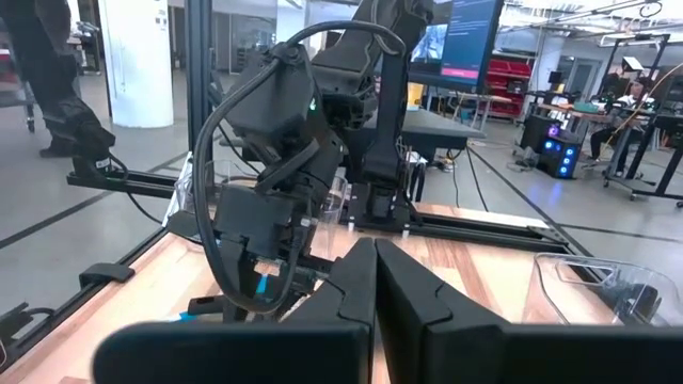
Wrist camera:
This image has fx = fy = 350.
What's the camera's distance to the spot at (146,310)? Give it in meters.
Roughly 0.417m.

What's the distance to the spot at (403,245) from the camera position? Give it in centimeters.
64.3cm.

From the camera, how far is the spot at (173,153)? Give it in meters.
Roughly 3.257m from the viewpoint.

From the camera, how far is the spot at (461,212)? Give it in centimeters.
That's 79.9cm.

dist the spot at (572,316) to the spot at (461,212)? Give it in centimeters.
Somewhere around 33.3cm.

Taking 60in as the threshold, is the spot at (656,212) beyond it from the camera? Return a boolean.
True

